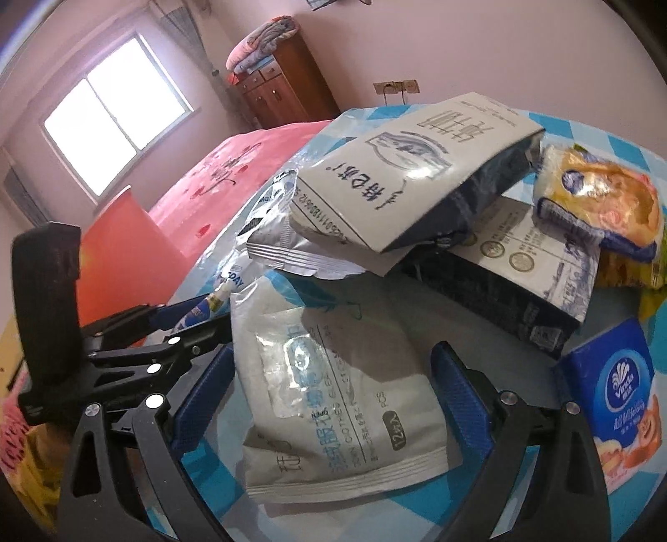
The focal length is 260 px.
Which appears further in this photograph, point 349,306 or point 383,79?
point 383,79

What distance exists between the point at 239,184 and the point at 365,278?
2.317 ft

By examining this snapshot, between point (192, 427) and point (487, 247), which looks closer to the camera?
point (192, 427)

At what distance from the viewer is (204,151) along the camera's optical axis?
222.0 cm

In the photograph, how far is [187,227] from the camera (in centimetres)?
70.0

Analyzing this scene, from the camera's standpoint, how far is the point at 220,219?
61.0 cm

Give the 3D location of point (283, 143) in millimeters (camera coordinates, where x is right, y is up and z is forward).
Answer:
(-167, 428, 736)

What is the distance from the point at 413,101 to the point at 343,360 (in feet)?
5.535

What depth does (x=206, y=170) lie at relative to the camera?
3.616ft

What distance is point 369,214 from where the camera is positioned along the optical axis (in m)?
0.086

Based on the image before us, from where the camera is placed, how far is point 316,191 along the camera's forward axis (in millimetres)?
97

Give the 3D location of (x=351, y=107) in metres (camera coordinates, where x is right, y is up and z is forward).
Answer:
(0.124, 1.313, 1.686)

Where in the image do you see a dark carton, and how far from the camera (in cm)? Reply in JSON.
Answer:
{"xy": [508, 284], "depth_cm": 8.3}

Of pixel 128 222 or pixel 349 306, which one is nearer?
pixel 349 306

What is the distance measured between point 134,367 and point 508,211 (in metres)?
0.199

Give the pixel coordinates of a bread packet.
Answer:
(605, 204)

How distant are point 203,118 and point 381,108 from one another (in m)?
2.636

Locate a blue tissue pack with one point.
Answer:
(617, 400)

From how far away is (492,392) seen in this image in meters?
0.071

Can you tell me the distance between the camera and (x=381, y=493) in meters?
0.086

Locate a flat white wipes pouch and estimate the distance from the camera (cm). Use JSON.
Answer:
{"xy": [334, 395], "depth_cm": 10.1}
